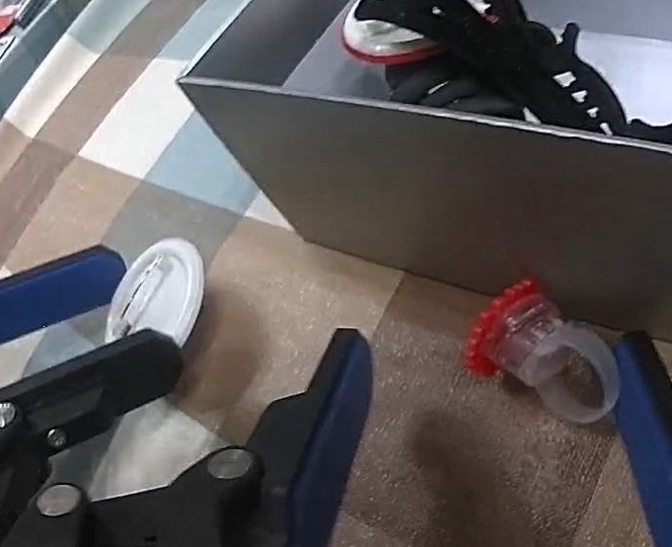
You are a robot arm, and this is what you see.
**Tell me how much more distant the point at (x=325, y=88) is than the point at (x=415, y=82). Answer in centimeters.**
4.1 cm.

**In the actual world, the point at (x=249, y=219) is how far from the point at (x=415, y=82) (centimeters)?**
8.6 cm.

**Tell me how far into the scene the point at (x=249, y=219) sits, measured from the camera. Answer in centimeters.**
19.2 cm.

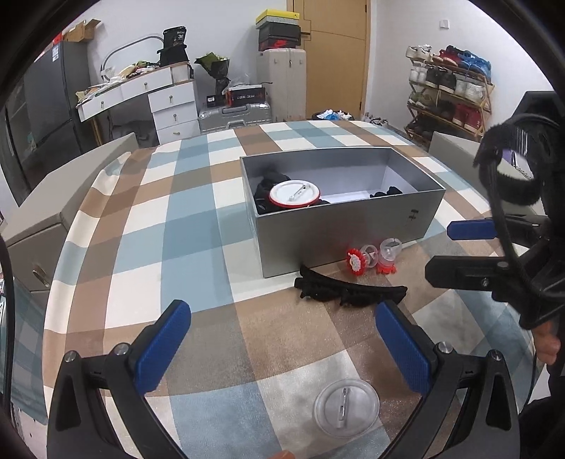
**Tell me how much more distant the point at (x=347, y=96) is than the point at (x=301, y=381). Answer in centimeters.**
175.9 cm.

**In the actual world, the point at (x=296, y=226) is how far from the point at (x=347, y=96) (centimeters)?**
241.3 cm.

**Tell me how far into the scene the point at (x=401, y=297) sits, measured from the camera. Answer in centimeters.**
15.3 cm.

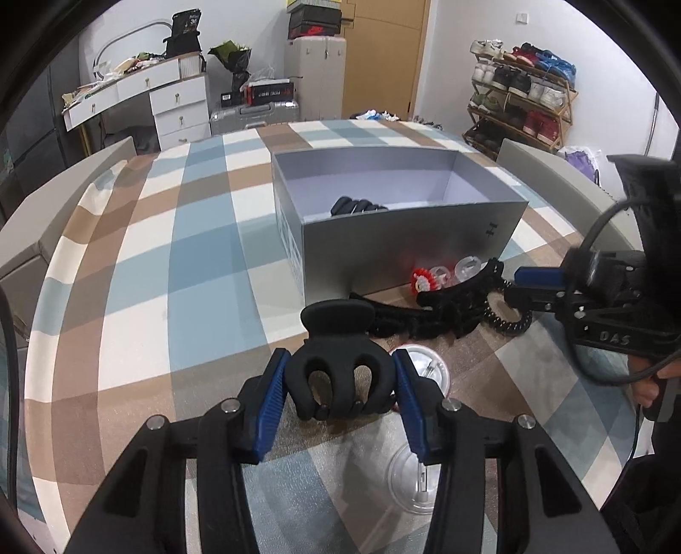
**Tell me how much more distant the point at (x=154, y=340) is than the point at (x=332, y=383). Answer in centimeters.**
4.0 cm.

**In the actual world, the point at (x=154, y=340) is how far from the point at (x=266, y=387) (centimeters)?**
10.5 cm.

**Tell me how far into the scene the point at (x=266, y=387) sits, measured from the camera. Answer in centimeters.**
8.6 cm.

